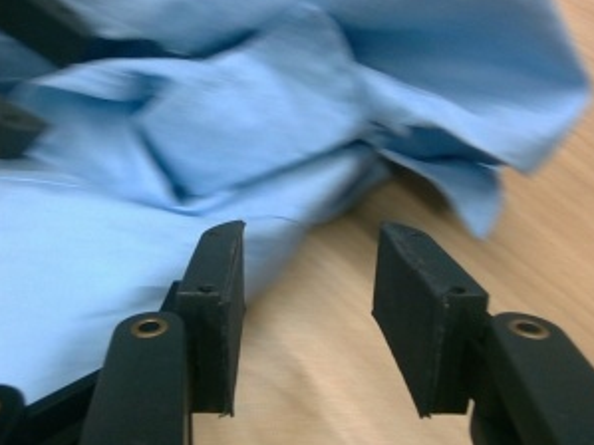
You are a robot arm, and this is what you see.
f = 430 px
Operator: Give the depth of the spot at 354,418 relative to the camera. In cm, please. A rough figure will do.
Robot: 15 cm.
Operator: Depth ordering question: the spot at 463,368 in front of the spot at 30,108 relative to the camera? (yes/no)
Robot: Yes.
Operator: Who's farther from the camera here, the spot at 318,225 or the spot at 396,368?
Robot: The spot at 318,225.
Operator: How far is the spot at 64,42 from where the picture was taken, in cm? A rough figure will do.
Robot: 16 cm.
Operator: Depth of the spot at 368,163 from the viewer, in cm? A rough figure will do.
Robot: 17 cm.
